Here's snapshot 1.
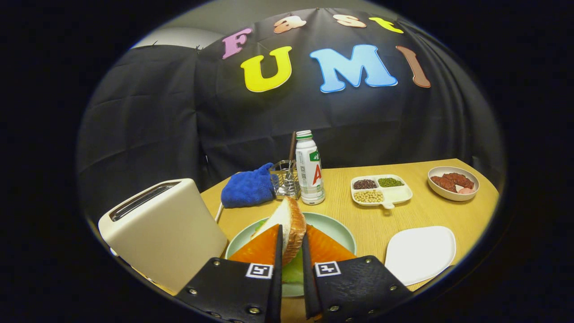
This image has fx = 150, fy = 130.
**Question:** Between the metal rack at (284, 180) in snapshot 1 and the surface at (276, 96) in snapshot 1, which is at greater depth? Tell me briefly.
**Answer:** That's the surface at (276, 96) in snapshot 1.

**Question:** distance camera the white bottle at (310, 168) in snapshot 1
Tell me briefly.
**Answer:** 33.9 cm or so.

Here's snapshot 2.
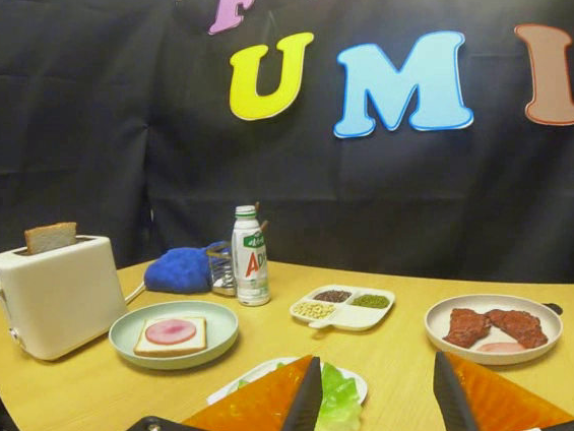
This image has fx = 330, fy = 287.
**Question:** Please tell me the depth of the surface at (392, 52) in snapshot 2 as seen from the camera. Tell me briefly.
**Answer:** Estimated at 71.7 cm.

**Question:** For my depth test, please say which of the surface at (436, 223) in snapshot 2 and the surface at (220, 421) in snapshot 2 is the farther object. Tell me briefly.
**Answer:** Probably the surface at (436, 223) in snapshot 2.

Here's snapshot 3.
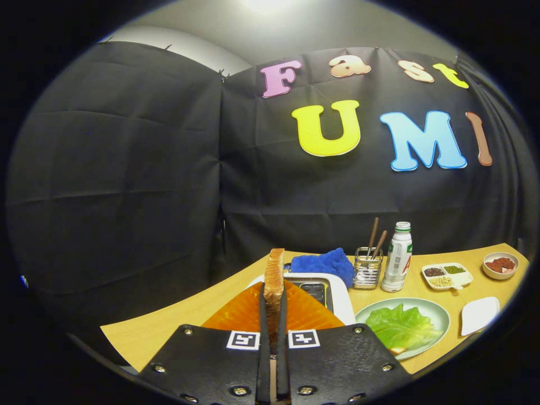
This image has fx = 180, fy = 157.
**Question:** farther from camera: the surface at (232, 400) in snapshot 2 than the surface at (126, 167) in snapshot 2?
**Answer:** no

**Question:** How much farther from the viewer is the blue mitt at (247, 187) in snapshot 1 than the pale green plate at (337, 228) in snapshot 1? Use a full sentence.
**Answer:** The blue mitt at (247, 187) in snapshot 1 is 17.7 cm farther back.

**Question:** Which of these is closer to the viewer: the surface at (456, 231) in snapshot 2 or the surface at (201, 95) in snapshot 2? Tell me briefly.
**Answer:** Should be the surface at (456, 231) in snapshot 2.

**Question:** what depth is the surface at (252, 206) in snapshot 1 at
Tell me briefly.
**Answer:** About 38.8 cm.

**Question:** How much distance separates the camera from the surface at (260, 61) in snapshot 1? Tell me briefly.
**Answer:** Maybe 59.0 cm.

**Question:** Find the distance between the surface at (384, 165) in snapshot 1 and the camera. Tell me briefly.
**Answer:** Depth: 51.8 cm.

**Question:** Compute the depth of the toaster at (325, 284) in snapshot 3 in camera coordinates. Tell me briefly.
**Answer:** Close to 19.8 cm.

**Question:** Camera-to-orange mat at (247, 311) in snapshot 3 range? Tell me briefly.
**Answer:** 8.9 cm or so.

